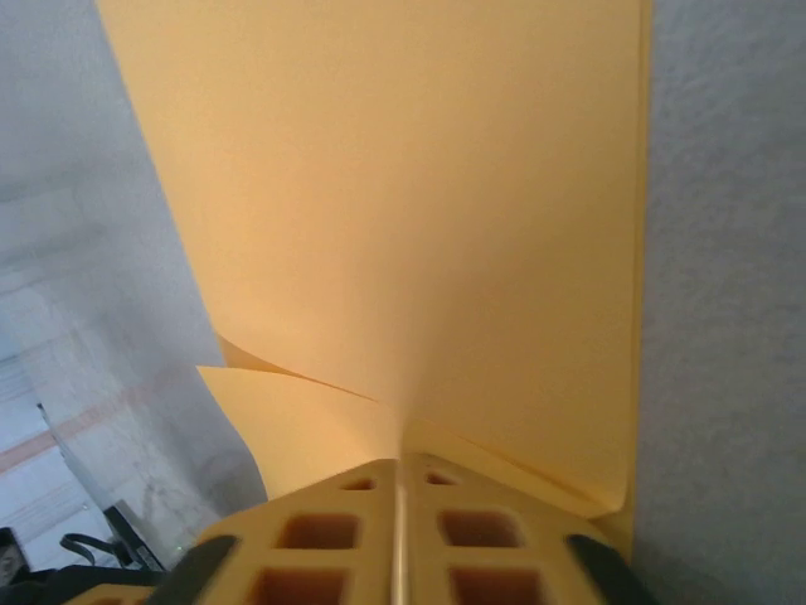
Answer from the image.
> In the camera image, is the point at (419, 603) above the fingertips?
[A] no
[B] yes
[A]
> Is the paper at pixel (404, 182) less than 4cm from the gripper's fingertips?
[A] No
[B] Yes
[A]
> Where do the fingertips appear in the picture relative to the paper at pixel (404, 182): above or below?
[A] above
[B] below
[B]
